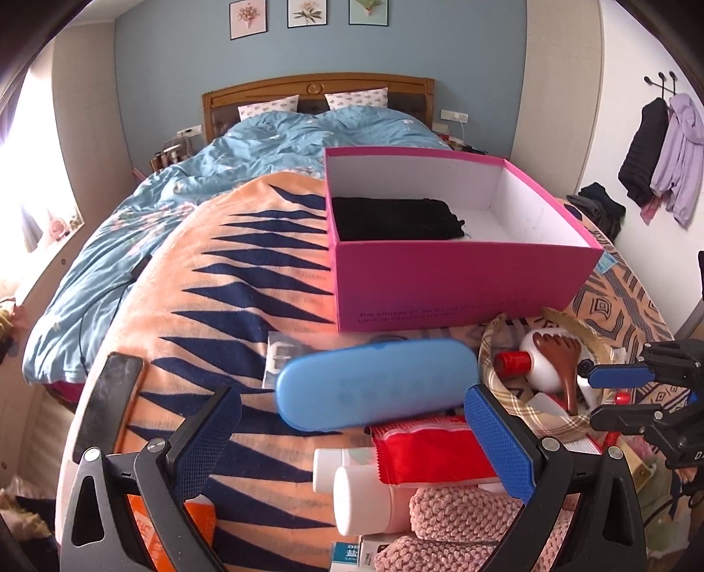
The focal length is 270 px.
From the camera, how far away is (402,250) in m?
0.180

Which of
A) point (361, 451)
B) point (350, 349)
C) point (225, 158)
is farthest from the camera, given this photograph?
point (225, 158)

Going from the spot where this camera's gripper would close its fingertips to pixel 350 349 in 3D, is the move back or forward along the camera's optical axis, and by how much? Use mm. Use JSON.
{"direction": "forward", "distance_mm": 58}

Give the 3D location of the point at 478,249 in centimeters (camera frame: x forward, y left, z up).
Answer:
(18.3, -9.2, 4.5)

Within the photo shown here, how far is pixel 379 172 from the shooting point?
35.6 cm

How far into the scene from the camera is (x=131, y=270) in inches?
20.71

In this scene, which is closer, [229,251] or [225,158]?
[229,251]

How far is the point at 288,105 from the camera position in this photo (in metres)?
1.441

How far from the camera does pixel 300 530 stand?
0.461 feet

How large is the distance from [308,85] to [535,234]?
77.68 inches

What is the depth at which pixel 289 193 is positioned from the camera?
0.474 metres

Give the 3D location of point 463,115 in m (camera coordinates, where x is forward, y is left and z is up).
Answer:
(1.679, -0.907, 1.605)

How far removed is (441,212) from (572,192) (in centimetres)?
183.3

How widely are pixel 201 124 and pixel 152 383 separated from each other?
234.6 cm

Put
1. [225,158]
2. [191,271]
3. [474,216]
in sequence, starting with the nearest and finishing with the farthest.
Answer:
[191,271], [474,216], [225,158]

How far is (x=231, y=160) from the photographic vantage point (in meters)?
1.089

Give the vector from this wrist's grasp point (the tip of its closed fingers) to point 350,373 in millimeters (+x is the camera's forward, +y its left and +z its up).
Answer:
(47, 2, -8)

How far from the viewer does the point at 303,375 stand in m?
0.177

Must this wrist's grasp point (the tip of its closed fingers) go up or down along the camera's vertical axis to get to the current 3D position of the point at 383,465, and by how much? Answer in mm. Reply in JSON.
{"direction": "down", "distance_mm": 41}

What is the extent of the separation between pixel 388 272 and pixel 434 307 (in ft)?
0.208

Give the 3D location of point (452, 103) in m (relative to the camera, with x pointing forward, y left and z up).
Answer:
(1.603, -0.795, 1.668)

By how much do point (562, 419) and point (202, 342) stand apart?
1.052 feet

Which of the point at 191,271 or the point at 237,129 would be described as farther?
the point at 237,129

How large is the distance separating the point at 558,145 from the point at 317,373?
226.6cm

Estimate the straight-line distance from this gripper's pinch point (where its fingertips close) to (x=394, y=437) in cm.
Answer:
5.2

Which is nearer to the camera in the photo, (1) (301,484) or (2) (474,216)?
(1) (301,484)

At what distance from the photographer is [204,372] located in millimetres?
213
